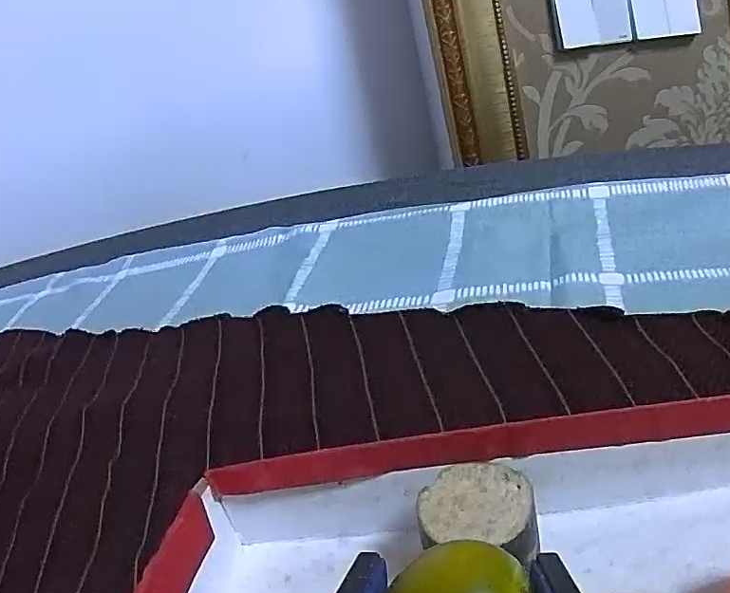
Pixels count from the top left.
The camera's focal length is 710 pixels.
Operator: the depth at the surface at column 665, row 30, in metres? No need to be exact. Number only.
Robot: 0.71
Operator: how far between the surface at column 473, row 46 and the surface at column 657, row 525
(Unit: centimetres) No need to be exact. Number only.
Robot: 60
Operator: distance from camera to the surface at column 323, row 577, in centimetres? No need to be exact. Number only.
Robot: 22
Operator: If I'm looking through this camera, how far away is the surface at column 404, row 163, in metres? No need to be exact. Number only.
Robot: 0.86
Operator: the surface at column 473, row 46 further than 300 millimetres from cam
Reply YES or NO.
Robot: YES
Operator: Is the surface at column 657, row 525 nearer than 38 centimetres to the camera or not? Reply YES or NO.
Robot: YES
